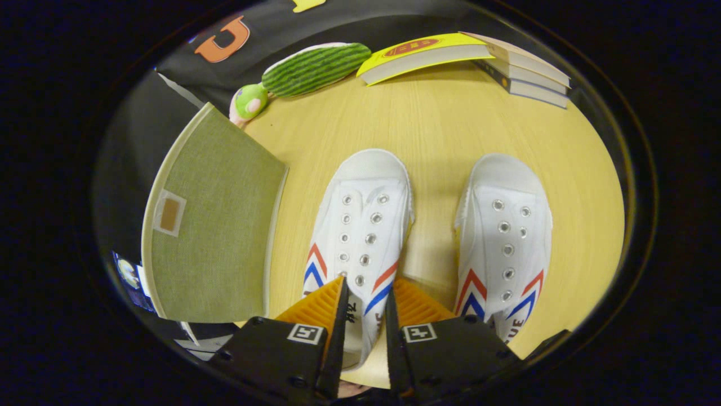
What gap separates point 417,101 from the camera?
0.733ft

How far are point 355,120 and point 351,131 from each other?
0.03 m

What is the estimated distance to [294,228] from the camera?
0.728 ft

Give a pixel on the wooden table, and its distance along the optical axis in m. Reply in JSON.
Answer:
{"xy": [445, 129], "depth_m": 0.188}

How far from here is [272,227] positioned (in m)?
0.23

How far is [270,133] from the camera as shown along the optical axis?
1.196ft

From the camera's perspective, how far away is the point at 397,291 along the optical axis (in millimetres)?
115

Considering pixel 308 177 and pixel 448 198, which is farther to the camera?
pixel 308 177

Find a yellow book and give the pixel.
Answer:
[422, 53]

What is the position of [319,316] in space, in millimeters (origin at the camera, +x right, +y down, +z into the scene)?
(-26, 71, 81)

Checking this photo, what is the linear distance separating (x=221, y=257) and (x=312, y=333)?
0.17 meters

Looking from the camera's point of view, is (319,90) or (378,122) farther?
(319,90)

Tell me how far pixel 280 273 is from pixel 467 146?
29.2 centimetres

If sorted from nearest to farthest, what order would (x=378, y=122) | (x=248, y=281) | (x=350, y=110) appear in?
(x=248, y=281) → (x=378, y=122) → (x=350, y=110)

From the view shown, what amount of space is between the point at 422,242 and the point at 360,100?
11.48 inches

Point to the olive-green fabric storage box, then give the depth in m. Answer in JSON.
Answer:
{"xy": [217, 225], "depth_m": 0.148}

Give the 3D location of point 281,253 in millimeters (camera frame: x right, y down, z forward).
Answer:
(-113, 74, 217)

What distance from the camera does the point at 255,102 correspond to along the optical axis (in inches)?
14.74

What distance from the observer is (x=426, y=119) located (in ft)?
0.67

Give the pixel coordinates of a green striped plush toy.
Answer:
[312, 67]

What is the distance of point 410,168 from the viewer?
18.9 cm
